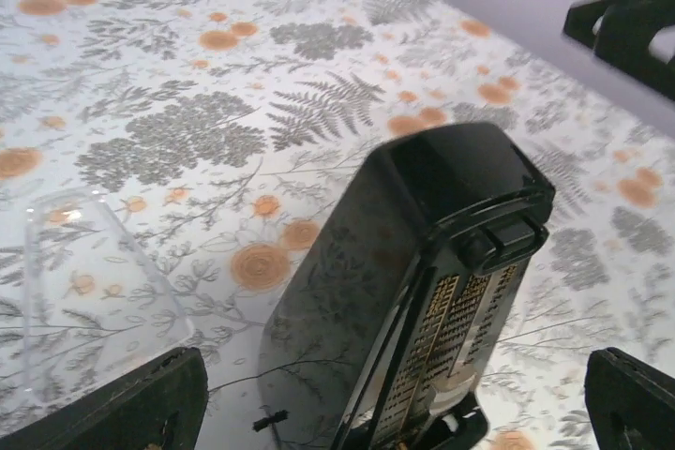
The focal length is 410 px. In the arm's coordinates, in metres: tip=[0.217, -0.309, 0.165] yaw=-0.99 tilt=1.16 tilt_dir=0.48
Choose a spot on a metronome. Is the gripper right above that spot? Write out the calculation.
Metronome: at (430, 272)
Going straight down, the gripper lands at: (369, 418)
Gap right in the picture: about 0.002 m
Gap up in the picture: about 0.013 m
Picture right, in the arm's axes = (cos(yaw), sin(yaw)) = (cos(-0.99), sin(-0.99)) = (0.549, -0.836)
Picture up, in the arm's axes = (-sin(yaw), cos(yaw)) = (0.836, 0.549)
Move = gap right * picture right + gap up * picture up = 0.002 * (0.549, -0.836) + 0.013 * (0.836, 0.549) = (0.012, 0.005) m
Goal = tip + move = (0.217, -0.309) + (0.012, 0.005) = (0.229, -0.304) m
Distance to move = sqrt(0.012^2 + 0.005^2) = 0.013 m
Lined up (within 0.02 m)? 0.013 < 0.02, so yes
